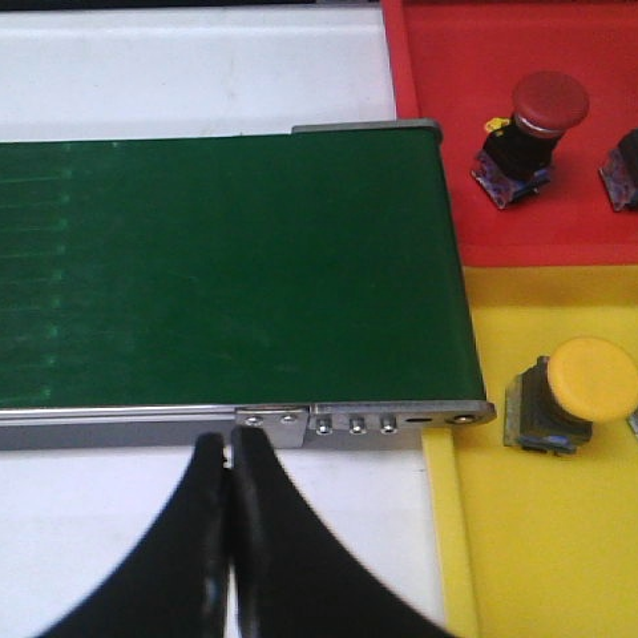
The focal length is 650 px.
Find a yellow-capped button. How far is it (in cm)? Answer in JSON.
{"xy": [596, 382], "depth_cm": 27.7}
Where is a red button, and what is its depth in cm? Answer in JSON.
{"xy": [552, 100], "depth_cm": 34.1}
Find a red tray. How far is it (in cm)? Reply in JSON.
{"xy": [460, 53], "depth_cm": 46.0}
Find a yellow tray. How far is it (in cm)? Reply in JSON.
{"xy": [548, 537], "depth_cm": 32.2}
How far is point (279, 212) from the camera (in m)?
0.329
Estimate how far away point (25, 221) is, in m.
0.331
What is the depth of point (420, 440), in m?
0.341
